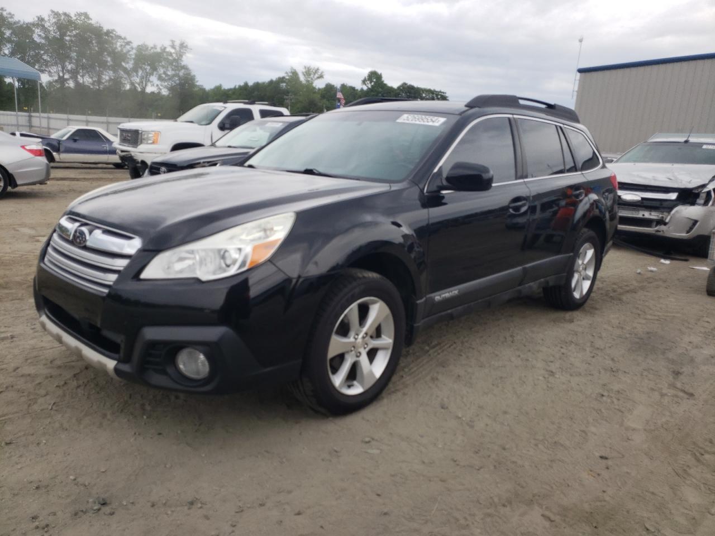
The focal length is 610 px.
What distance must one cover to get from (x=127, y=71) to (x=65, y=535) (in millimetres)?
72555

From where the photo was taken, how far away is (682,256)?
8859 millimetres

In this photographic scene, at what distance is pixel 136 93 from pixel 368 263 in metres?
69.1

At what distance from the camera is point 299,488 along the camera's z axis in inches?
106

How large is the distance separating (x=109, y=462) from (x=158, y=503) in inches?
16.2

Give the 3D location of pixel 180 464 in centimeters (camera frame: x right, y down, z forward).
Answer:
(-82, 91, 283)

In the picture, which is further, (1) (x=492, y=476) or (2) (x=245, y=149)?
(2) (x=245, y=149)

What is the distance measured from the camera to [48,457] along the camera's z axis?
9.19 ft

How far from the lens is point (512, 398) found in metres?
3.71

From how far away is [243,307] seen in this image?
107 inches

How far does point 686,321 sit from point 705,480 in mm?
2990

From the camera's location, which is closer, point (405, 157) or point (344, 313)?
point (344, 313)

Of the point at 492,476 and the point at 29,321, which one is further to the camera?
the point at 29,321

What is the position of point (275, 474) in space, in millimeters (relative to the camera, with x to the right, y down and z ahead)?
(-373, 942, 2793)

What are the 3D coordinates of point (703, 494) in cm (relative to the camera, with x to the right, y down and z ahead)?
(158, 104, 280)

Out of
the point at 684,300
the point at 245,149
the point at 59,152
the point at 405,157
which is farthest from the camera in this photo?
the point at 59,152

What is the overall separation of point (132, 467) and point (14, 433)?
2.23 feet

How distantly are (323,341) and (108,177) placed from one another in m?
15.1

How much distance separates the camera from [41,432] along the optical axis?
118 inches

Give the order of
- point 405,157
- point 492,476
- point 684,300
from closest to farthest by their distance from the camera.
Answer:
point 492,476
point 405,157
point 684,300

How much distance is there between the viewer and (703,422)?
353 cm

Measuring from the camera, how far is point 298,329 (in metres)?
2.90

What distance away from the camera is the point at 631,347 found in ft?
15.6
